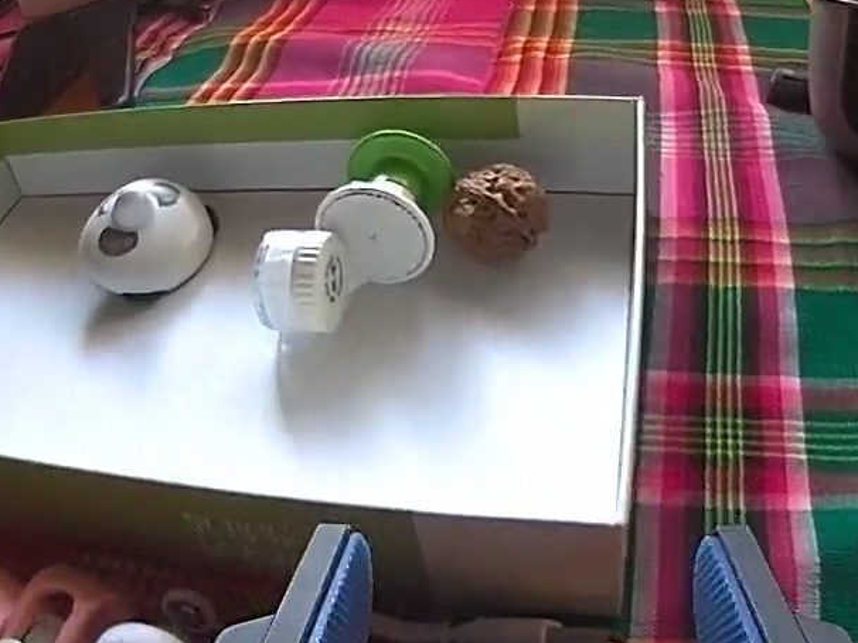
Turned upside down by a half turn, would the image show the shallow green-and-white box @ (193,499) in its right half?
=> Yes
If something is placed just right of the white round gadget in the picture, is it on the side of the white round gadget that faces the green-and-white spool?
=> Yes
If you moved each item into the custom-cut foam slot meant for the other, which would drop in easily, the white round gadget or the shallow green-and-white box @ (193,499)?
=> The white round gadget
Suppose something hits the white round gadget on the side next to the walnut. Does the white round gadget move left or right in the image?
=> Left
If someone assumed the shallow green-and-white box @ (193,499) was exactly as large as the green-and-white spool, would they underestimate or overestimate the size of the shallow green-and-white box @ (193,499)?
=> Underestimate
